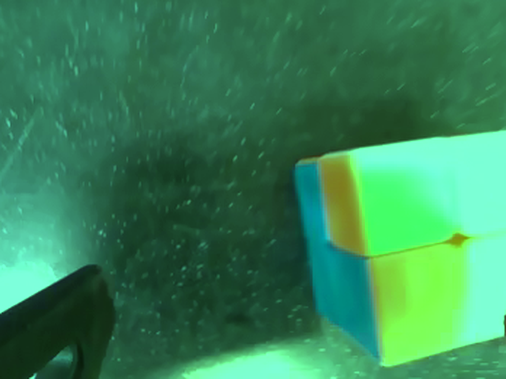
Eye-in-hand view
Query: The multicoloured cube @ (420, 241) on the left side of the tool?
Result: No.
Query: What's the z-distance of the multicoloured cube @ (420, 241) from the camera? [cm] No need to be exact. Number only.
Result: 11
